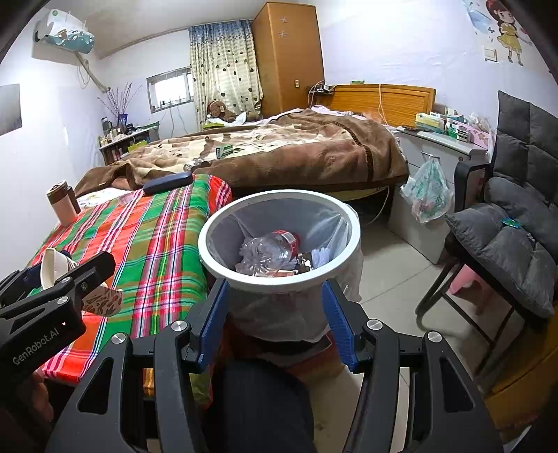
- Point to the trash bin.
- x=354, y=223
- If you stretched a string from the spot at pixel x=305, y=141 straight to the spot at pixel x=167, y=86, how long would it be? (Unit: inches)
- 92.7 inches
